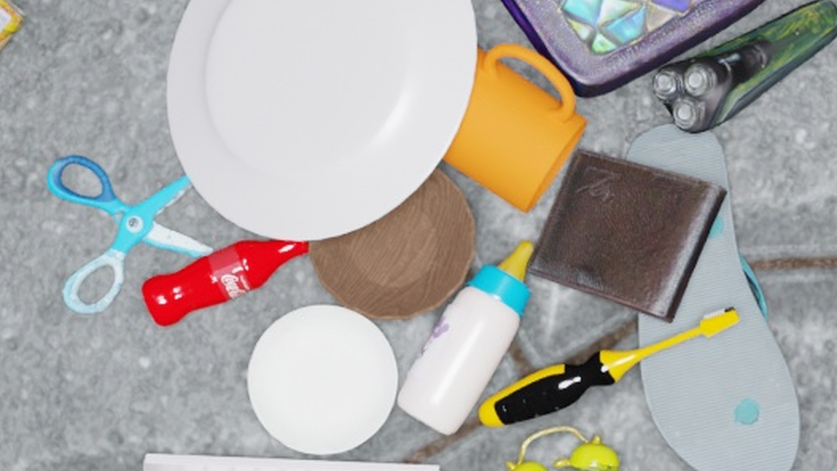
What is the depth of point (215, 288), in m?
1.009
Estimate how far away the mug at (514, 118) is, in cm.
99.5
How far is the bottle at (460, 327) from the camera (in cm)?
101.2
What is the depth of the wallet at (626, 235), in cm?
100.3
